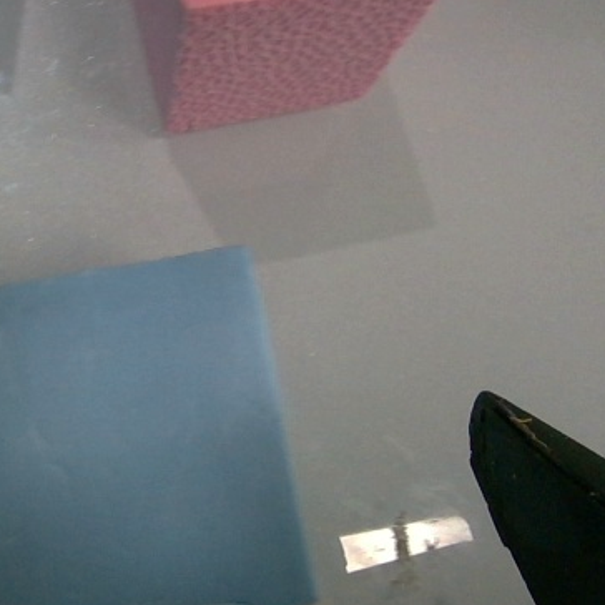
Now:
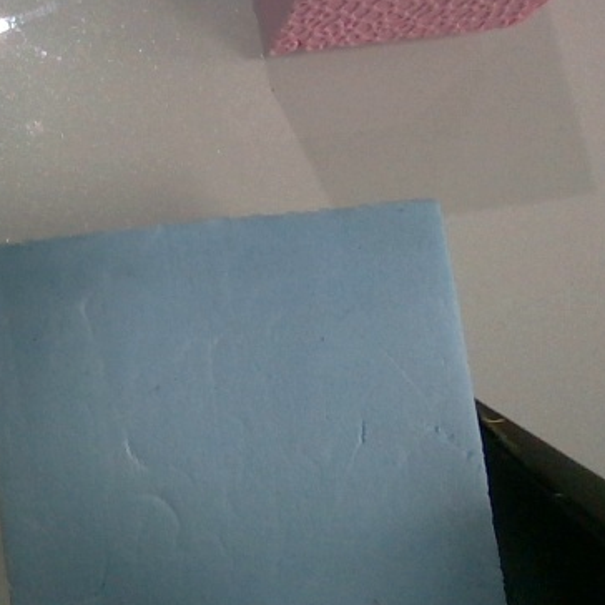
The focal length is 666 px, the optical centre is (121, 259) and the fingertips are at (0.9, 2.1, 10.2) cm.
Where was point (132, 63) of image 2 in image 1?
[57, 148]
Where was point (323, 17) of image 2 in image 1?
[199, 106]
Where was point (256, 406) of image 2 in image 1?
[123, 398]
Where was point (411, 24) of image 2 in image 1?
[273, 104]
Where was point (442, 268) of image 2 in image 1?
[252, 293]
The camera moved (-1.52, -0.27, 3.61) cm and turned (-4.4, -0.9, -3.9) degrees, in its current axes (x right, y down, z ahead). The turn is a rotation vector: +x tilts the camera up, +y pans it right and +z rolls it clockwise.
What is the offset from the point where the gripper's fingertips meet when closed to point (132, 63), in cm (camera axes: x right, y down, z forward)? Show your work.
In image 1: (57, 148)
Lens distortion: small
With the camera's turn undone = (57, 148) rotated by (4.4, 0.9, 3.9) degrees = (76, 91)
Parallax in x = 76 - 132 = -56 px
Pixels from centre = 76 - 121 = -45 px
Depth = (focal length × move right - pixels from centre × move ahead) / parallax = (666 × (-1.52) - (-45) × 3.61) / (-56) = (-1012.32 - (-162.45)) / (-56) = -849.87 / (-56) = 15.2 cm
Right of the camera = (x - centre x) × depth / focal length = (132 - 121) × 15.2 / 666 = 0.3 cm
Down from the camera = (y - centre y) × depth / focal length = (63 - 259) × 15.2 / 666 = -4.5 cm
From the fingertips = (right, down, depth) - fingertips = (0.3, -4.5, 15.2) - (0.9, 2.1, 10.2) = (-0.6, -6.6, 5.0) cm
Between the fingers? no
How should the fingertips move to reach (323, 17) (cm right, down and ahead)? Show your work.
In image 1: (199, 106)
Lens distortion: small
With the camera's turn undone = (199, 106) rotated by (4.4, 0.9, 3.9) degrees = (224, 57)
Parallax in x = 224 - 323 = -99 px
Pixels from centre = 224 - 121 = 103 px
Depth = (focal length × move right - pixels from centre × move ahead) / parallax = (666 × (-1.52) - 103 × 3.61) / (-99) = (-1012.32 - 371.83) / (-99) = -1384.15 / (-99) = 14.0 cm
Right of the camera = (x - centre x) × depth / focal length = (323 - 121) × 14.0 / 666 = 4.2 cm
Down from the camera = (y - centre y) × depth / focal length = (17 - 259) × 14.0 / 666 = -5.1 cm
From the fingertips = (right, down, depth) - fingertips = (4.2, -5.1, 14.0) - (0.9, 2.1, 10.2) = (3.3, -7.2, 3.8) cm
Between the fingers? no
